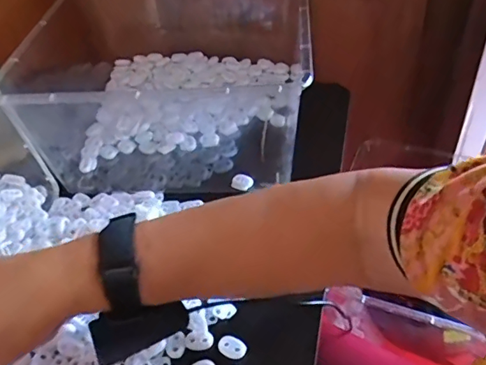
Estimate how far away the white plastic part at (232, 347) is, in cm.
39.0
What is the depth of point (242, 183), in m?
0.52
